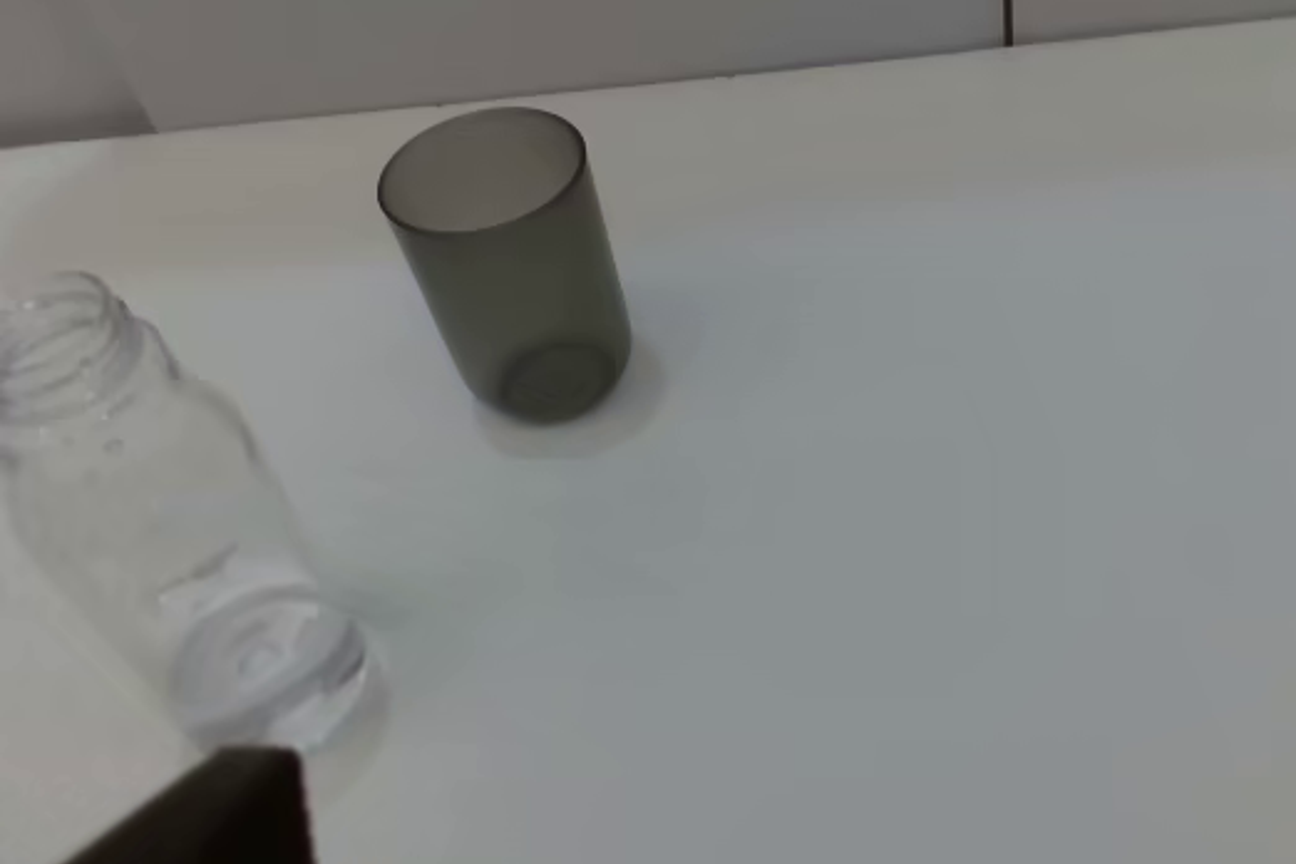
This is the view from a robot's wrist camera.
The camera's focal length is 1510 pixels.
Input: Starting at the dark grey cup and applying the offset to the bottle @ (145, 505) twice, on which side of the bottle @ (145, 505) do you land, right or left?
A) right B) left
Output: B
Input: Scanning the picture right to left like Arabic text, which would you reach first, the dark grey cup or the bottle @ (145, 505)?
A) the bottle B) the dark grey cup
Output: B
Input: If the image were displayed upside down on a monitor, which of the bottle @ (145, 505) or the dark grey cup would a viewer see further up the screen?
A) the dark grey cup B) the bottle
Output: B
